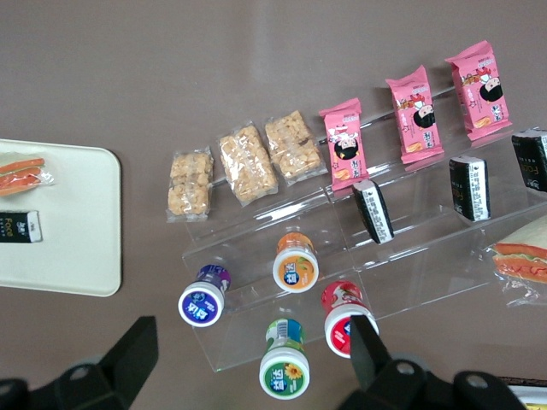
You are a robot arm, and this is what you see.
Prompt: Would the hand remain short of the green gum at [284, 369] following a 40 centimetres forward move along its axis?
Response: No

Prompt: Would the gripper have to move left or right to meet the green gum at [284, 369]?
Response: Right

Prompt: How far is the green gum at [284, 369] displaced vertically from the end effector's aim, in the end effector frame in centimeters?
Response: Down: 14.7 centimetres

